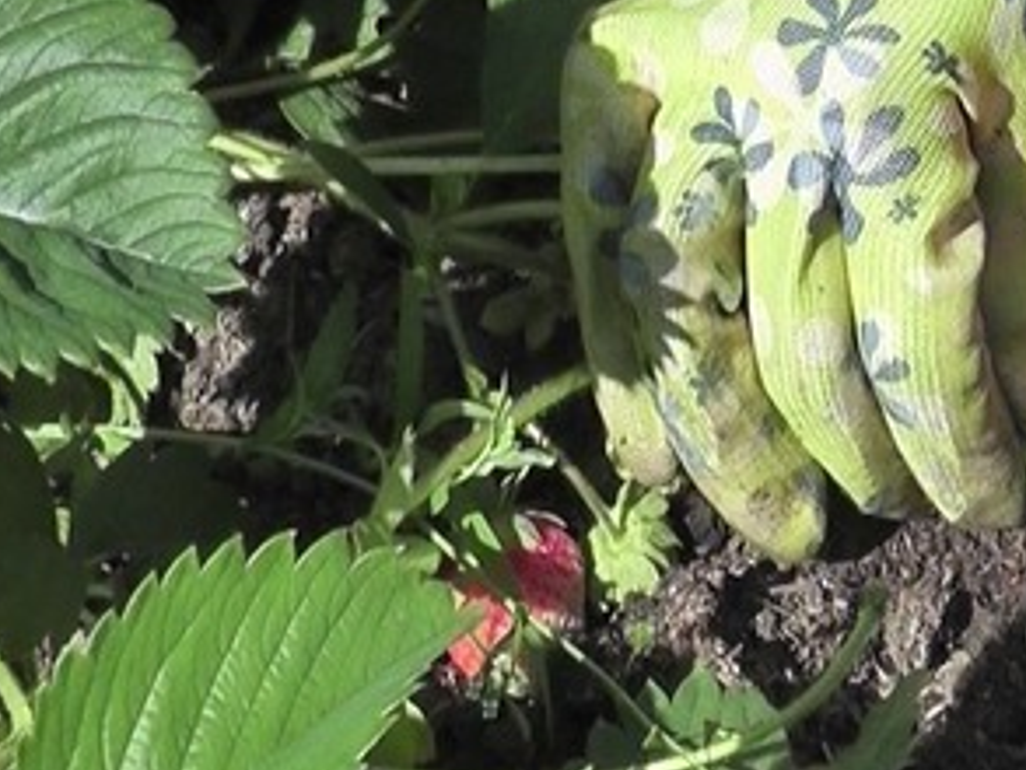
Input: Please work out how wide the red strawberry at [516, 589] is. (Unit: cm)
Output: Maybe 2 centimetres.
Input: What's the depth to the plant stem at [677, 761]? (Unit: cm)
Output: Somewhere near 78 centimetres.
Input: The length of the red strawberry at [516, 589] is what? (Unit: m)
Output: close to 0.03 metres
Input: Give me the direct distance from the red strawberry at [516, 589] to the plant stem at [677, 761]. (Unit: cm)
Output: Looks like 5 centimetres.
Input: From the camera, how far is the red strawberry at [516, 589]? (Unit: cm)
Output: 81 centimetres.
